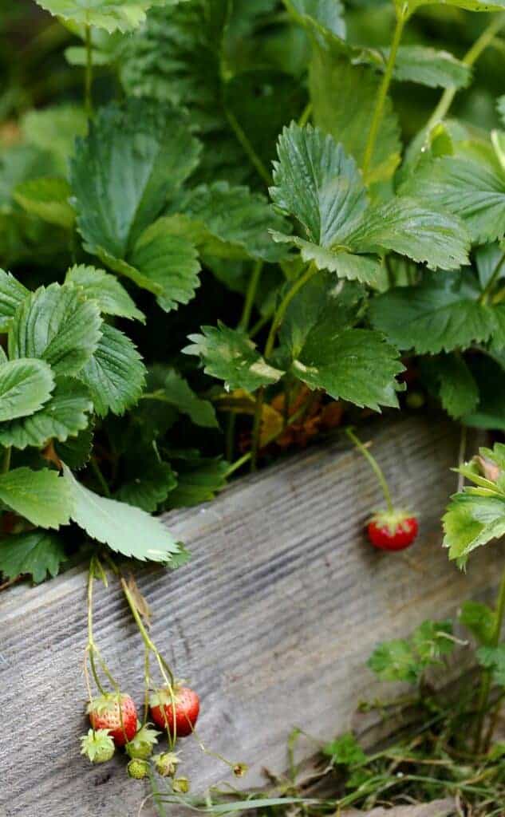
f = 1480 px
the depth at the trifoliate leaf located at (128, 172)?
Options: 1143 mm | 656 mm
656 mm
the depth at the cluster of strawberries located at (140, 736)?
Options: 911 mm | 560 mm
560 mm
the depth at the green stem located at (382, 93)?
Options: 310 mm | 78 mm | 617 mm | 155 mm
617 mm
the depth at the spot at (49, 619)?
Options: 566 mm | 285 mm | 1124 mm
566 mm
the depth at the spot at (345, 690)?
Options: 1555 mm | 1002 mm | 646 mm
646 mm
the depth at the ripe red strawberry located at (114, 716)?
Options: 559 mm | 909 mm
559 mm
